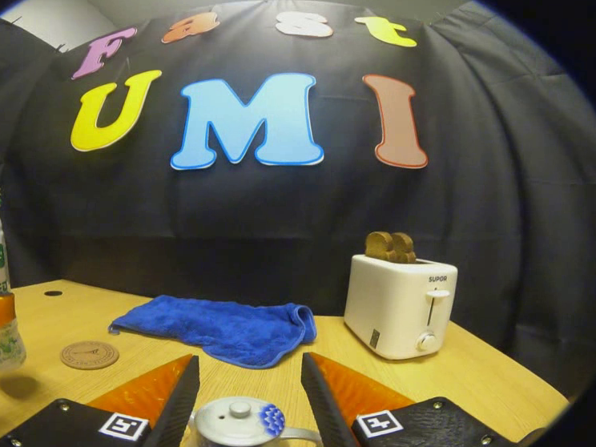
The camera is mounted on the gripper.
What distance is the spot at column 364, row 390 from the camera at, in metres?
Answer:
About 0.090 m from the camera.
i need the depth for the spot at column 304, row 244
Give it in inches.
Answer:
Roughly 23.1 in.
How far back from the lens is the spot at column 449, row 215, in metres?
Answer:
Estimated at 0.630 m.
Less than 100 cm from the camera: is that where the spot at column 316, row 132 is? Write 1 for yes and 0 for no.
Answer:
1
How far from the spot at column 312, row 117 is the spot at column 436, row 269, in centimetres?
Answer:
Best guess: 48.8 cm.
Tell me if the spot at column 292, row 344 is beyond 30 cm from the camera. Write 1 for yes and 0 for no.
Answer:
1
